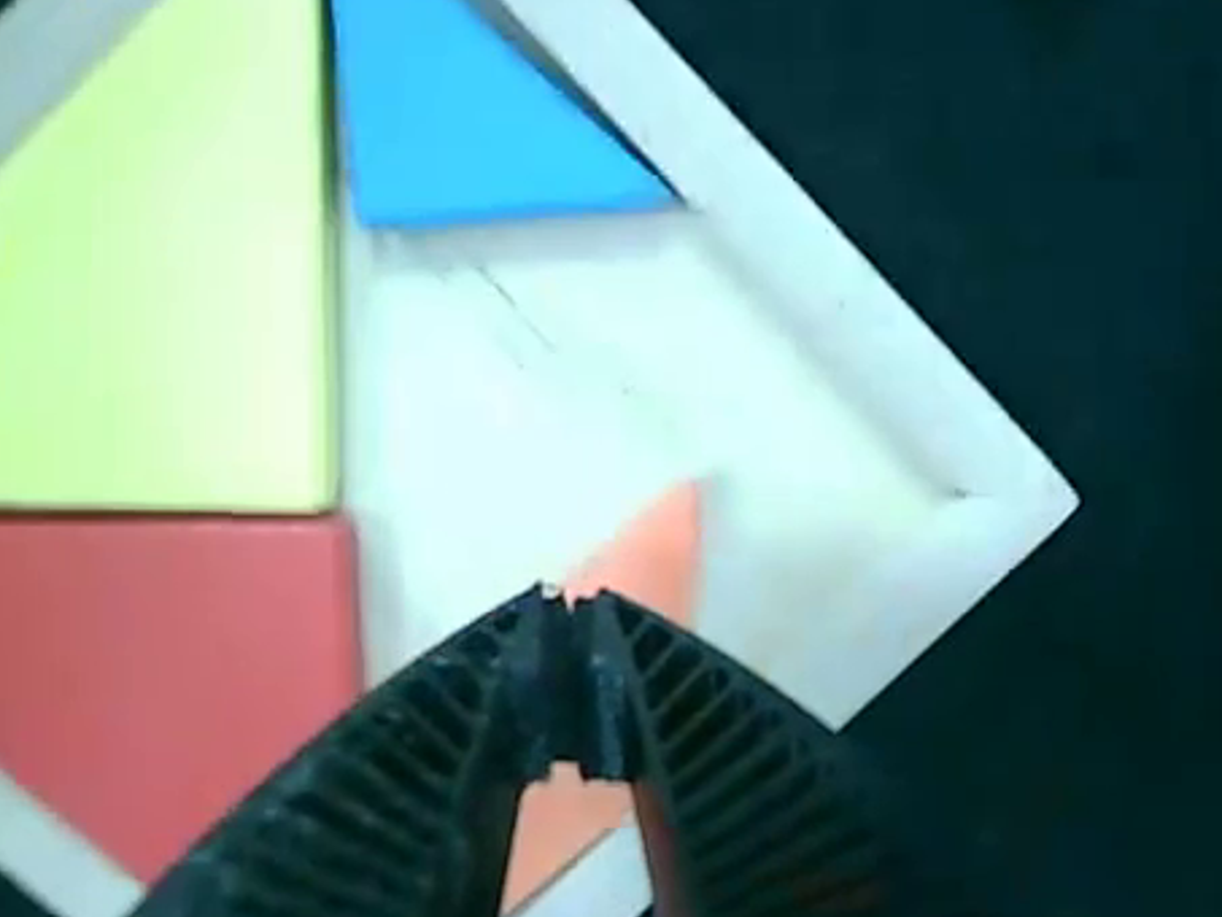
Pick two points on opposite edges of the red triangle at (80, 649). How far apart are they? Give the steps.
Physical size ≈ 3.9 cm
Edges: (79, 829), (81, 518)
Apparent size = √((81 - 79)² + (829 - 518)²) = 311 px
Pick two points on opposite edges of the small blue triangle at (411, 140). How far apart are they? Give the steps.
Physical size ≈ 2.5 cm
Edges: (354, 204), (504, 38)
Apparent size = √((504 - 354)² + (204 - 38)²) = 224 px
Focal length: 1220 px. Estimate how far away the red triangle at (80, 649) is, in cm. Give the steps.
Distance from the camera = focal length × physical size / apparent size = 1220 × 3.9 / 311 = 15.3 cm
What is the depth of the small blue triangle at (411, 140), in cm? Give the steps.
Distance from the camera = focal length × physical size / apparent size = 1220 × 2.5 / 224 = 13.6 cm
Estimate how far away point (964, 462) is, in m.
0.152
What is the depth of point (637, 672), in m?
0.116
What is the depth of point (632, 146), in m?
0.142
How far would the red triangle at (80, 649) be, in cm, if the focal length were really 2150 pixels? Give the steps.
Distance from the camera = focal length × physical size / apparent size = 2150 × 3.9 / 311 = 27.0 cm
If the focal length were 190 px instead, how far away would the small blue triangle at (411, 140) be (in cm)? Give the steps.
Distance from the camera = focal length × physical size / apparent size = 190 × 2.5 / 224 = 2.1 cm
